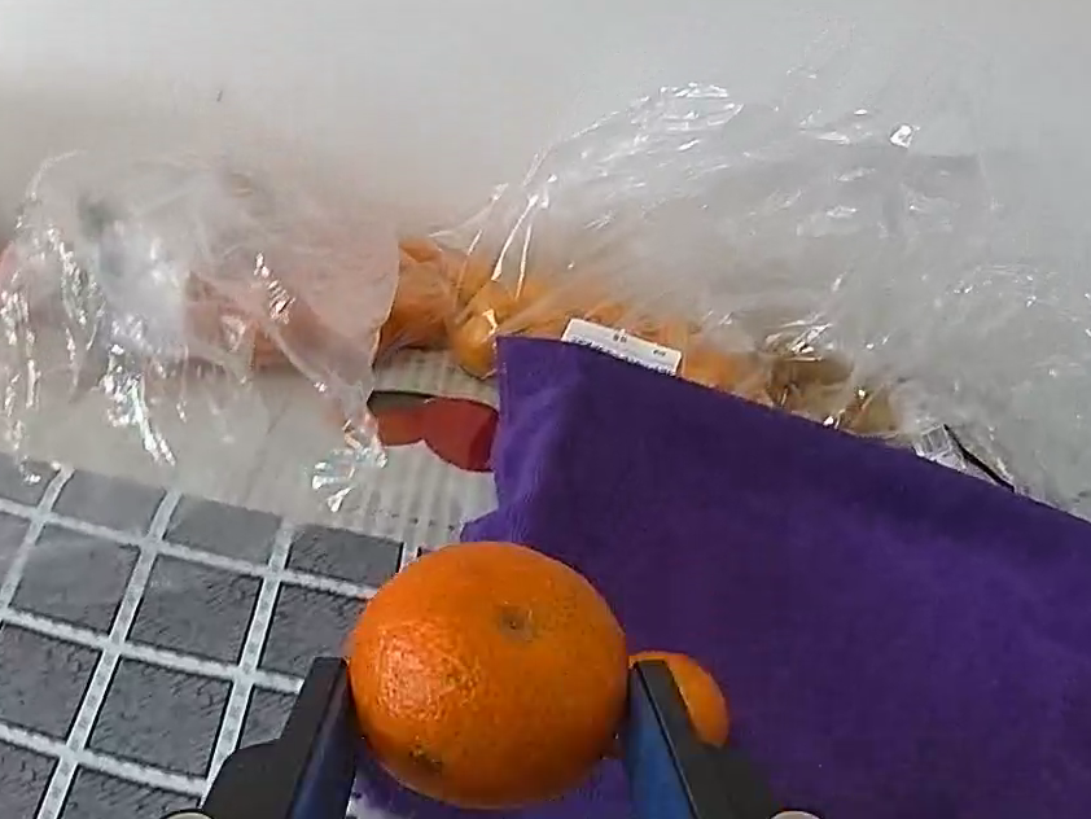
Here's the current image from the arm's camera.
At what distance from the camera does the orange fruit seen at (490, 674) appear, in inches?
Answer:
4.0 in.
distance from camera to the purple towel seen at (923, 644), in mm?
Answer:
283 mm.
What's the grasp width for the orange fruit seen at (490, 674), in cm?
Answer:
3.8 cm.
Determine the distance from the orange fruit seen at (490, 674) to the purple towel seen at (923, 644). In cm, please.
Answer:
25.6 cm.
